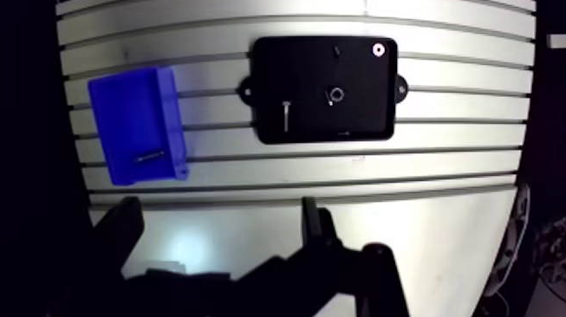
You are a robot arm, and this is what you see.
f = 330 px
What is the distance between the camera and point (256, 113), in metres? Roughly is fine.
Roughly 0.46 m
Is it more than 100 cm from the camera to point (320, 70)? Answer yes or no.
No
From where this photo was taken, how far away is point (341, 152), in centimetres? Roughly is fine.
Roughly 50 cm
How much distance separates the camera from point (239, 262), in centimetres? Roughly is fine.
Roughly 56 cm
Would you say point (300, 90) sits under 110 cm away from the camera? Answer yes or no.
Yes
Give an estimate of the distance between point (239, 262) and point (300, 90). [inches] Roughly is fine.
Roughly 12 in
